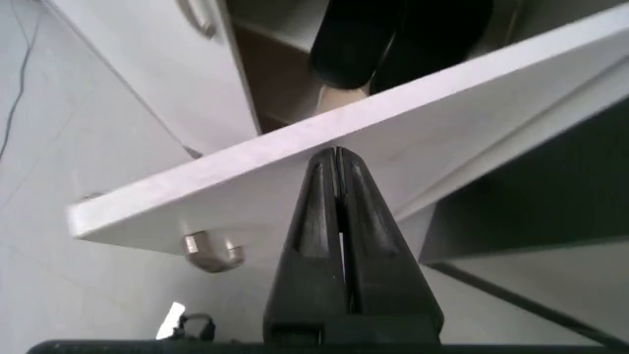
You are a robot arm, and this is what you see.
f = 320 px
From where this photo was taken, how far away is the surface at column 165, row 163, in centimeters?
87.4 cm
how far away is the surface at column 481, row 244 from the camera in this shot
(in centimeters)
61.9 cm
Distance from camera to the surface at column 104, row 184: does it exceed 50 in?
no
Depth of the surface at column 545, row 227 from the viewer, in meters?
0.463 m
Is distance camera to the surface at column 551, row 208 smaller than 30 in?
yes
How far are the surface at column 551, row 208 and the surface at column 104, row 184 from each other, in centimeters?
99.1 cm
